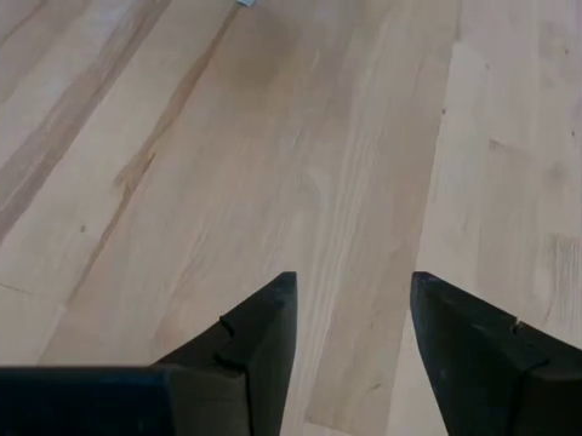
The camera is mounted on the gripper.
Q: Estimate the distance between the camera and pixel (x=335, y=130). Roughly is fine.
A: about 29 cm
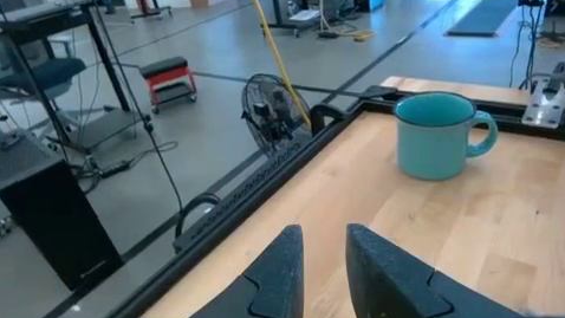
Q: Estimate the distance between the camera and pixel (x=331, y=43). Roughly is fine.
A: about 433 cm
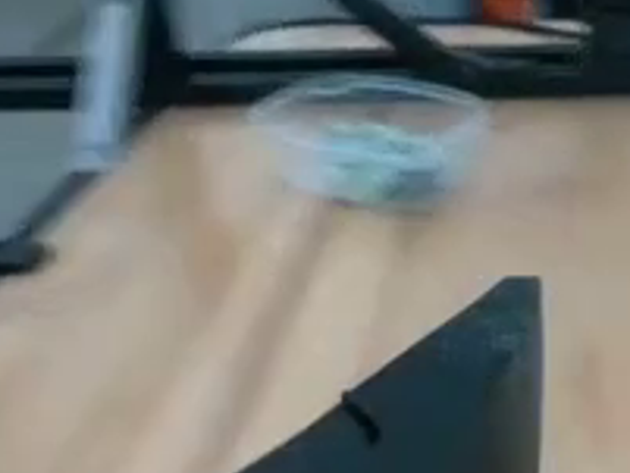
Q: Estimate the distance between the camera and pixel (x=324, y=104). Roughly is fine.
A: about 72 cm
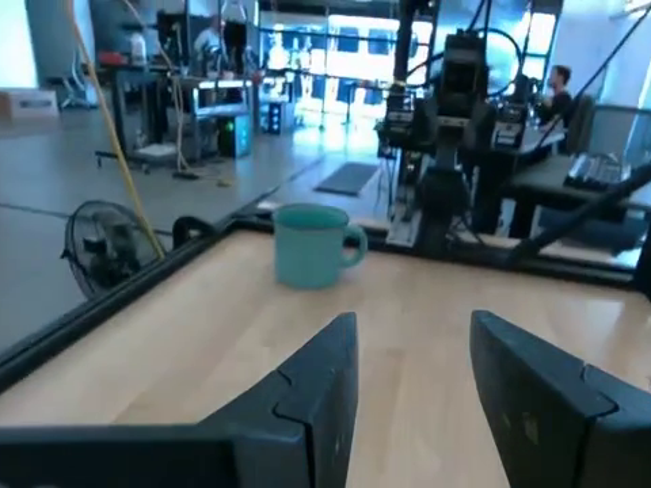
Q: Estimate the distance between the camera and pixel (x=642, y=404). Roughly is fine.
A: about 6 cm
